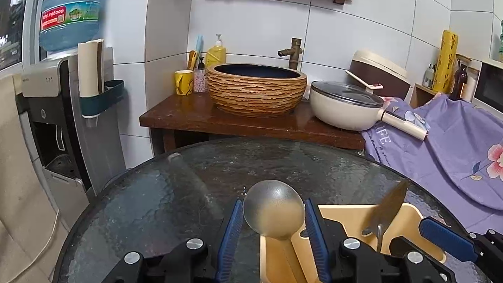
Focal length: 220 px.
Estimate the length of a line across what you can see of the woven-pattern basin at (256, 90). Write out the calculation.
Actual size ≈ 33.6 cm
Edge pixels: (207, 87), (303, 93)
Size in pixels = √((303 − 207)² + (93 − 87)²) = 96 px
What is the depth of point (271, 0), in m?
0.863
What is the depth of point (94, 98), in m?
0.464
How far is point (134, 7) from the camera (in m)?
0.516
